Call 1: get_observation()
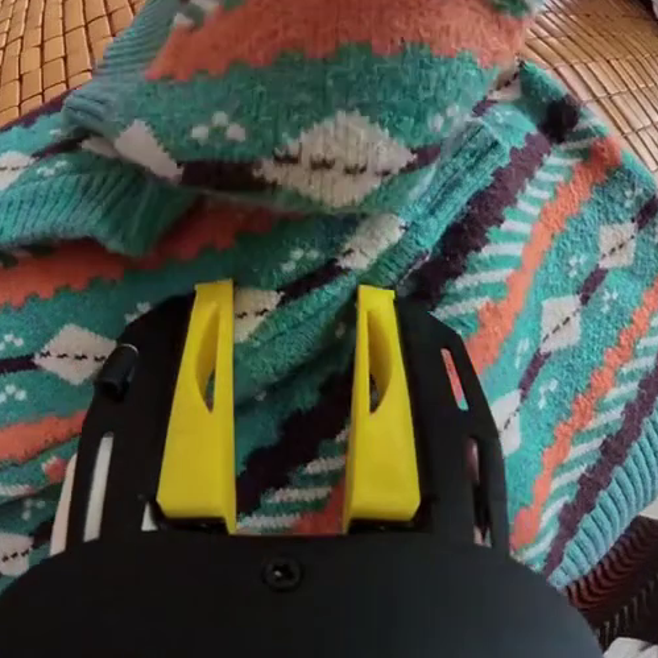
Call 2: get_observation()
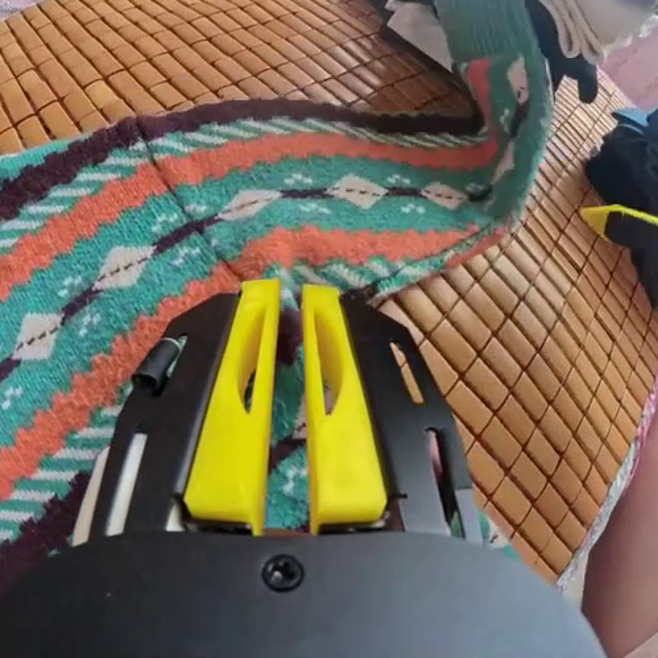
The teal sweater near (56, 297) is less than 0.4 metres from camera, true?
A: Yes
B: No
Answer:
A
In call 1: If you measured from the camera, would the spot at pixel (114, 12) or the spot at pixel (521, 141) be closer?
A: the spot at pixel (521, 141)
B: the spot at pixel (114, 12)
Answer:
A
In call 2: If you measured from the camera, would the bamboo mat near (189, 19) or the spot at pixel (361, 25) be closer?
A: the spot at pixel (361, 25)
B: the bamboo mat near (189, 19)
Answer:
B
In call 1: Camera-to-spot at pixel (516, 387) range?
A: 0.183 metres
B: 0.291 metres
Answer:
A
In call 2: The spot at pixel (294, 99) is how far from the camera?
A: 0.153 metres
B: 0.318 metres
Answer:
B
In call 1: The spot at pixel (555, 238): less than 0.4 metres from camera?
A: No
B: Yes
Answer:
B
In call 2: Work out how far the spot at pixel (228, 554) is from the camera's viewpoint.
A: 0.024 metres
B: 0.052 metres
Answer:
B
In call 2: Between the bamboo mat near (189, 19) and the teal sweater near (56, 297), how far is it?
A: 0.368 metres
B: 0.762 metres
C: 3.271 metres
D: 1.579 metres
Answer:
A
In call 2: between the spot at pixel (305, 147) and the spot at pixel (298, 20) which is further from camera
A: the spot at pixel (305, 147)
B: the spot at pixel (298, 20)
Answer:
B
